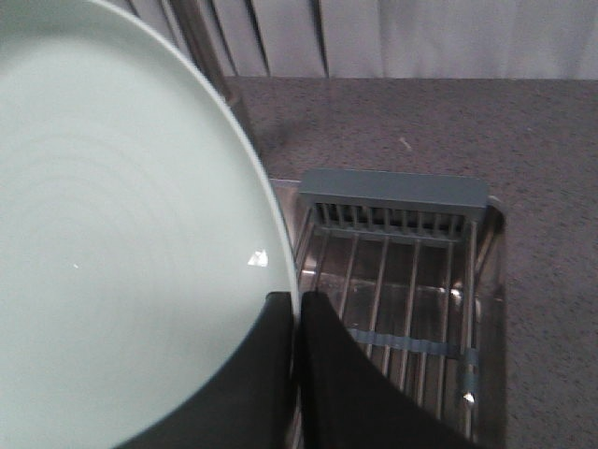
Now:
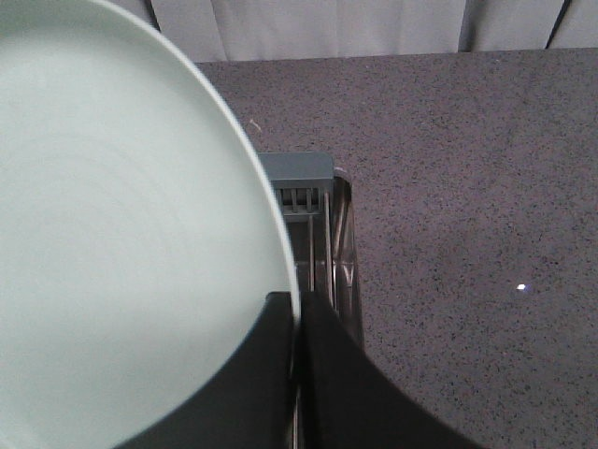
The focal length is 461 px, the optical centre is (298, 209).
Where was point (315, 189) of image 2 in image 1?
[461, 216]
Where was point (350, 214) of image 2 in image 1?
[500, 248]
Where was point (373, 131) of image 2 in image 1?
[537, 160]
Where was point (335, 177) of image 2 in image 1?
[488, 206]
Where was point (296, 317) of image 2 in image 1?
on the gripper
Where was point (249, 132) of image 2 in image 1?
[397, 149]
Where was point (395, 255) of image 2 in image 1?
[552, 301]
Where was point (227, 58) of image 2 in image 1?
[384, 75]
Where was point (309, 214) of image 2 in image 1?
[449, 241]
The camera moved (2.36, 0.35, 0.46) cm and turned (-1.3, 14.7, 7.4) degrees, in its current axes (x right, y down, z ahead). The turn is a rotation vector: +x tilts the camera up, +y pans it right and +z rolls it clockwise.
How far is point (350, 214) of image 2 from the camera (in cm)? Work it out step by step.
Same point in image 1: (500, 248)
Lens distortion: small
Corrected for the turn = (500, 248) rotated by (1.3, -14.7, -7.4) degrees = (373, 218)
Shift in x = 373 − 350 = 23 px
Pixels from centre = 373 − 298 = 75 px
Depth = (focal length × move right − pixels from centre × move ahead) / shift = (461 × 2.36 − 75 × 0.46) / 23 = (1087.96 − 34.5) / 23 = 1053.46 / 23 = 45.8 cm
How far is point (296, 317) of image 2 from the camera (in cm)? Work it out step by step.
Same point in image 1: it moves with the camera, so can't triangulate
Estimated depth ≈ 10.2 cm
